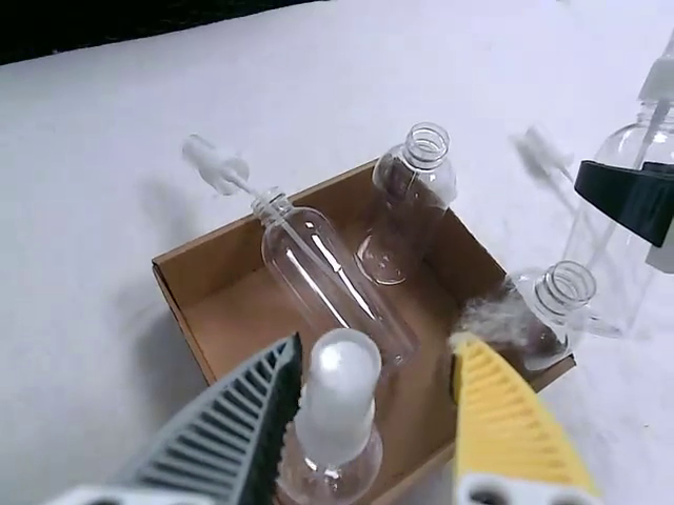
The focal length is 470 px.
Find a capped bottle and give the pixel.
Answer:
[334, 385]

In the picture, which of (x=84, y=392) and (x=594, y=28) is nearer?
(x=84, y=392)

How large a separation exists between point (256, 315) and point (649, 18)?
20.13 inches

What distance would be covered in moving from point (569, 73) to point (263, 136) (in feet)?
0.923

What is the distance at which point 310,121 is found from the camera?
36.5cm

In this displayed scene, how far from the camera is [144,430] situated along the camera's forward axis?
0.800 ft

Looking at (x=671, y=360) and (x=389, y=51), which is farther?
(x=389, y=51)

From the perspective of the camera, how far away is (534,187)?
1.148ft

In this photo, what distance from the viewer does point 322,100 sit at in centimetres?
37.8

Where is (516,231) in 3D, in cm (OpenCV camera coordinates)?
(12.3, -1.5, 32.8)

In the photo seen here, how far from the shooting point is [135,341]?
0.267 metres

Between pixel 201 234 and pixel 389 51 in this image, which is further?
pixel 389 51

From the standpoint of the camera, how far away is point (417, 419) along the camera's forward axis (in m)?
0.262

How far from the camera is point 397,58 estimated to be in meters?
0.413

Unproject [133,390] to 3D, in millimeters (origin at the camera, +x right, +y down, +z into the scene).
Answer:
(-109, 73, 253)

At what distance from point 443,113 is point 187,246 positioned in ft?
0.788

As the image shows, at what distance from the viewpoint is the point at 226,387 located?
10.0 cm

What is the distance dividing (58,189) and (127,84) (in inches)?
4.14
